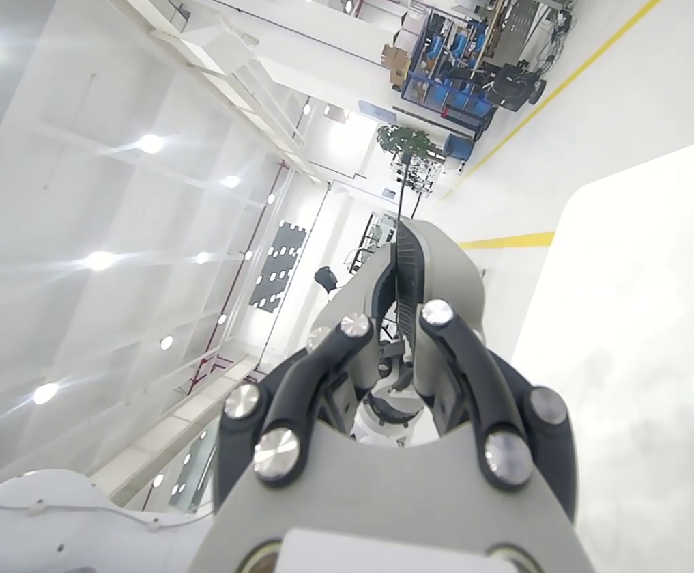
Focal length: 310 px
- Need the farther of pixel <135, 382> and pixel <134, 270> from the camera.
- pixel <135, 382>
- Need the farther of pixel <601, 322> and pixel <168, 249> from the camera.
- pixel <168, 249>
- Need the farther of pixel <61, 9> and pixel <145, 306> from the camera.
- pixel <145, 306>
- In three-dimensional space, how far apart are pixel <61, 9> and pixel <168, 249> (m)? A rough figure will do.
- 3.1 m
